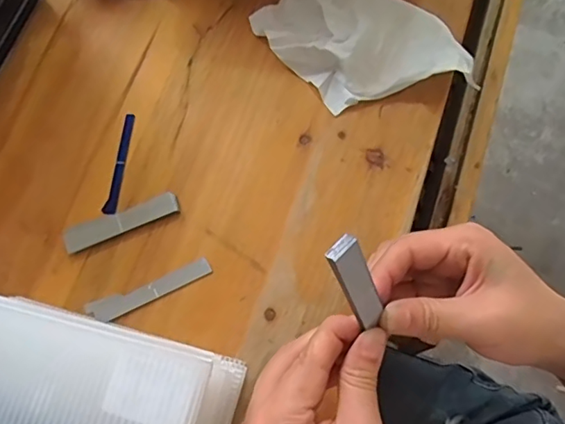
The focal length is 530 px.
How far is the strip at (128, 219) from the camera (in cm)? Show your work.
Opposite edges: (63, 243), (176, 198)
Real size ≈ 8.5 cm
Apparent size = √((176 - 63)² + (243 - 198)²) = 122 px
Depth = focal length · real size / apparent size = 530 · 8.5 / 122 = 36.9 cm
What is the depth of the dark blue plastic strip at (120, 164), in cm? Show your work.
Opposite edges: (133, 114), (107, 214)
Real size ≈ 7.7 cm
Apparent size = √((133 - 107)² + (214 - 114)²) = 103 px
Depth = focal length · real size / apparent size = 530 · 7.7 / 103 = 39.6 cm
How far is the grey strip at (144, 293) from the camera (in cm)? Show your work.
Opposite edges: (89, 316), (211, 267)
Real size ≈ 8.8 cm
Apparent size = √((211 - 89)² + (316 - 267)²) = 131 px
Depth = focal length · real size / apparent size = 530 · 8.8 / 131 = 35.6 cm
